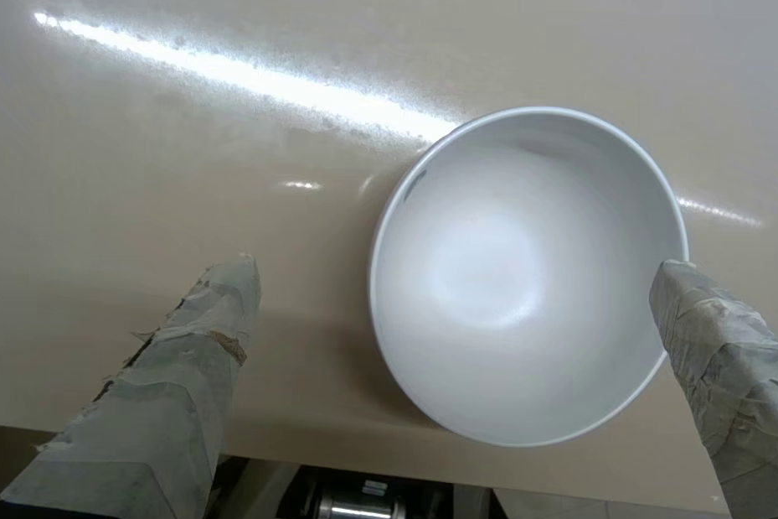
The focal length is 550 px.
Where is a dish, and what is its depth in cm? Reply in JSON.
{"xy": [525, 276], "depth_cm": 22.6}
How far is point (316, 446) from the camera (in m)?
0.235
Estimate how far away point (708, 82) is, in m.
0.244
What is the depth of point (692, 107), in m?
0.245
